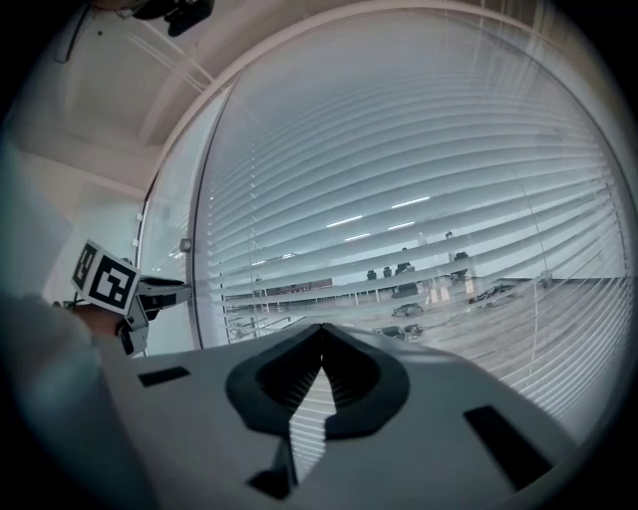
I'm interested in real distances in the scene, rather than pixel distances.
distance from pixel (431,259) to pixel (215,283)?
Roughly 352 mm.
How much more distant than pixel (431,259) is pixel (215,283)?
Roughly 130 mm.
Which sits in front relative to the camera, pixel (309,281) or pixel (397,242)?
Pixel (397,242).
